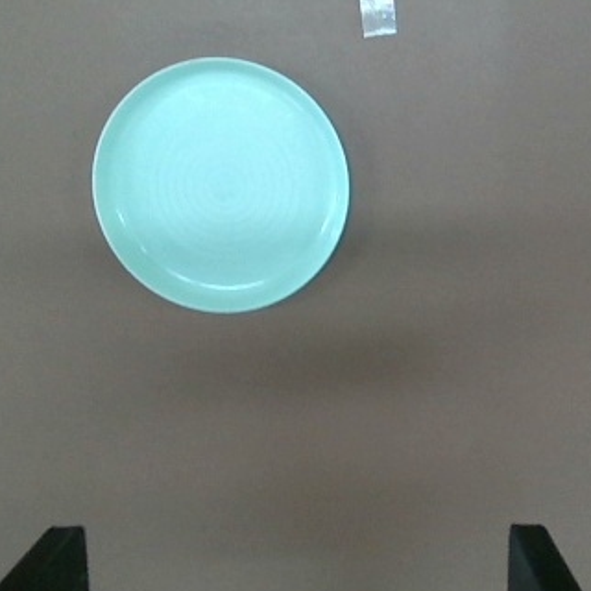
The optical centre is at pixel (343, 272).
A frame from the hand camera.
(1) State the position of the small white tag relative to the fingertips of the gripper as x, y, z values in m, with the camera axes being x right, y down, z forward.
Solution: (0.034, -0.251, 0.344)
